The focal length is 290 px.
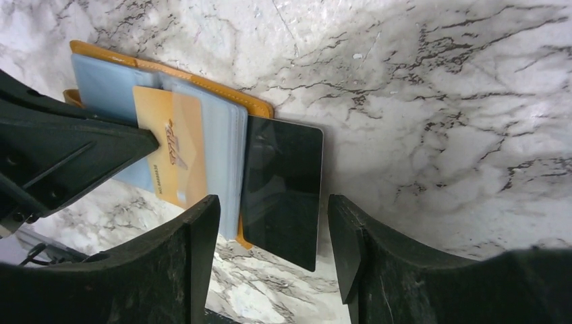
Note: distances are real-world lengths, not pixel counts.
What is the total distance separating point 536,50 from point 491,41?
0.01 meters

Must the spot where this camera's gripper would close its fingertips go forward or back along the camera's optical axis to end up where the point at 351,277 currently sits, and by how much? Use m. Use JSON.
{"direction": "back", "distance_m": 0.045}

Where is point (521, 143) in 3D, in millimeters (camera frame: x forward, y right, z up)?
(101, 82, 7)

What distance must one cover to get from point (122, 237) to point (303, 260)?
251 mm

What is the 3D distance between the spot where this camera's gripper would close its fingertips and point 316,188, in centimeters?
2.2

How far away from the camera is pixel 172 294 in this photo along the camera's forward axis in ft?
0.28

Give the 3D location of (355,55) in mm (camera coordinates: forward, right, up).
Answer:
(119, 28, 44)

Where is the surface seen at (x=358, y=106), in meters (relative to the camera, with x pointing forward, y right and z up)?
(0.127, 0.031, 0.025)

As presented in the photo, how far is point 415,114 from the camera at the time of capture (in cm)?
11.6

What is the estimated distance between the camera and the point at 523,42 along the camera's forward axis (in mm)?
91

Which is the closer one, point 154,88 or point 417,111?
point 417,111

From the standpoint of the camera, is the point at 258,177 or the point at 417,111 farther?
the point at 258,177

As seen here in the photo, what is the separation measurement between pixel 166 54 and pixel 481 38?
0.16m

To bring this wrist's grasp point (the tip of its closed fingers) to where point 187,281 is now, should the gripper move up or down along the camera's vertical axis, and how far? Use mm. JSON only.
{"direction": "down", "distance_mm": 21}

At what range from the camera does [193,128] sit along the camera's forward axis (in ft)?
0.57

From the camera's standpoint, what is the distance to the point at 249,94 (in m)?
0.15

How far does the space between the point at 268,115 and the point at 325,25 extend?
0.05 metres

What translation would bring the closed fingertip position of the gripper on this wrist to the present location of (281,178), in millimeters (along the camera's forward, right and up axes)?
(9, 3, 11)

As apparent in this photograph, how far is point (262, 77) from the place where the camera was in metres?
0.15

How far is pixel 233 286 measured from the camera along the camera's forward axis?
24.1 centimetres

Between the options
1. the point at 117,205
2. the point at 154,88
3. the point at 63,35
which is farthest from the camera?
the point at 117,205

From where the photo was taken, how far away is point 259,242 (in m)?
0.18

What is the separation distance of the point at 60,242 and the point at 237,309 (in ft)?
1.31

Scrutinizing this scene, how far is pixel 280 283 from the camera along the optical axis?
0.20 meters

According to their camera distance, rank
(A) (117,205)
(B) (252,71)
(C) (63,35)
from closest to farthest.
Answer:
(B) (252,71) → (C) (63,35) → (A) (117,205)

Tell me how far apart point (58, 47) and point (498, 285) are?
31.6cm

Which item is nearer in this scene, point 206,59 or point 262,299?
point 206,59
